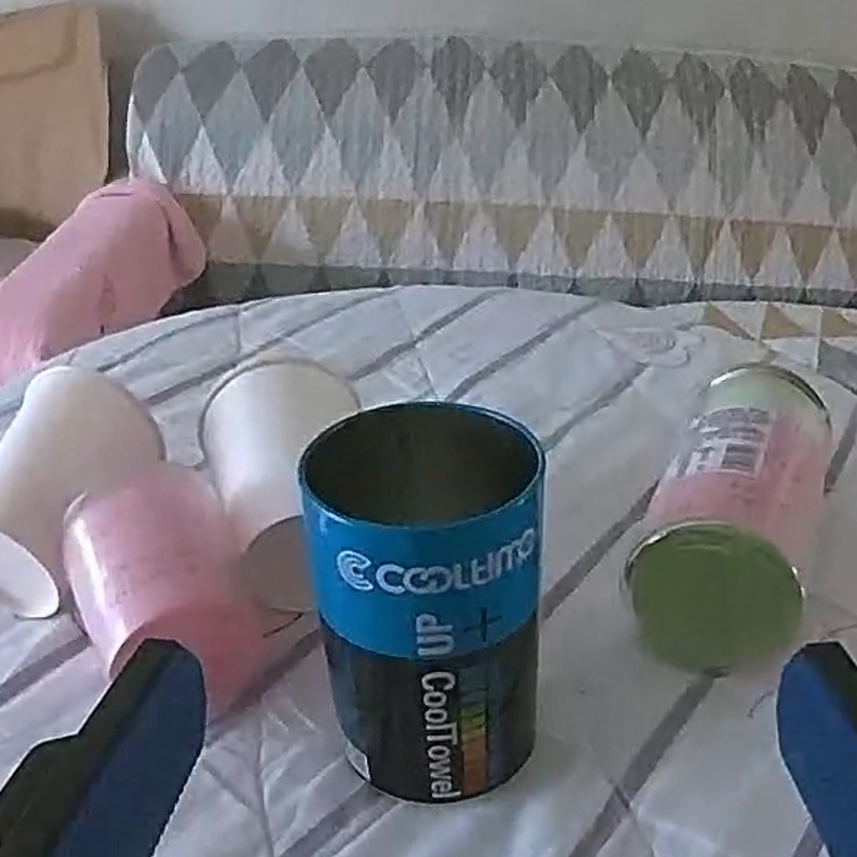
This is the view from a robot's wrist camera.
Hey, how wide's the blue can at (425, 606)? About 6.0 centimetres, judging by the image.
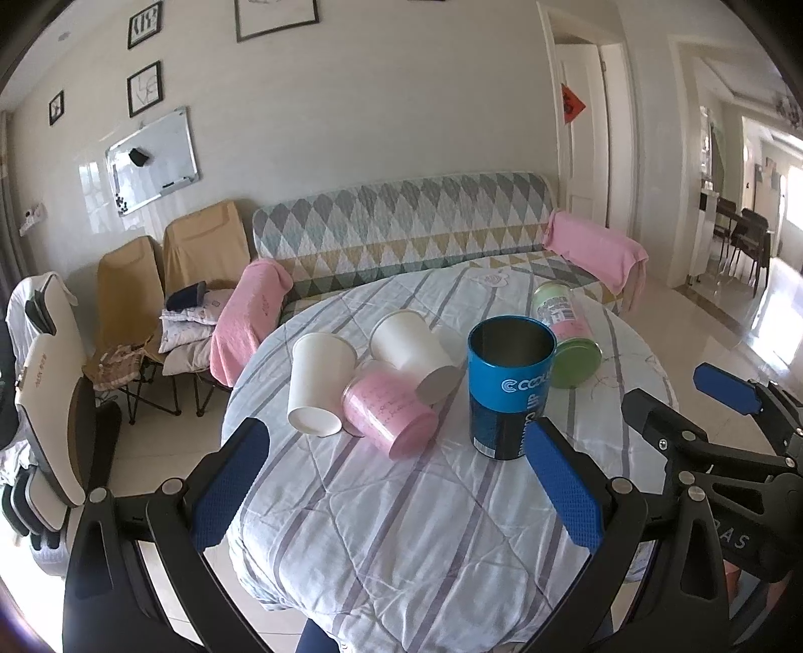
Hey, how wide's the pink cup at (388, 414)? About 8.5 centimetres, judging by the image.
